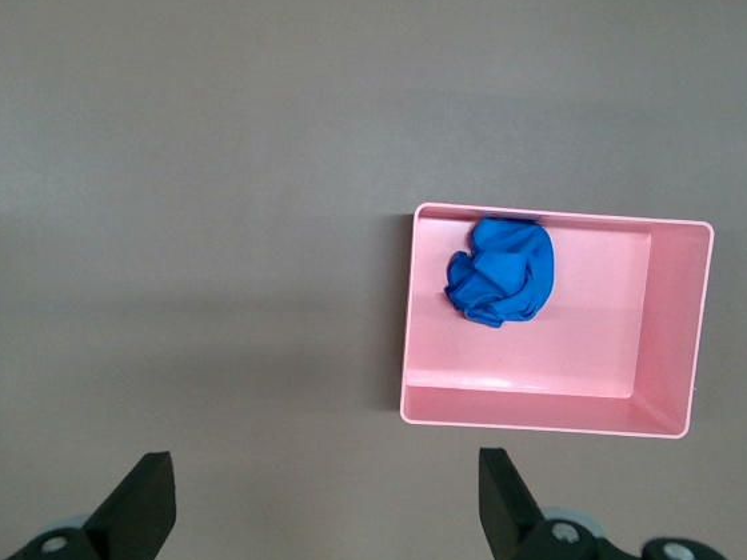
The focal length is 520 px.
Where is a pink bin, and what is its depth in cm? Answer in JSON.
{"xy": [602, 363], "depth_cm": 66.7}
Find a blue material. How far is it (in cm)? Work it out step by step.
Location: (500, 283)
Endpoints: (448, 270), (552, 276)
Span in pixels = √((552 − 448)² + (276 − 270)²) = 104 px
Actual span ≈ 12.6 cm
Distance from the camera = focal length × actual span / span in pixels = 520 × 12.6 / 104 = 63.0 cm
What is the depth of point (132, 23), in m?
0.63
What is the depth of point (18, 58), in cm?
63.1
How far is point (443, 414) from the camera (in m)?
0.60
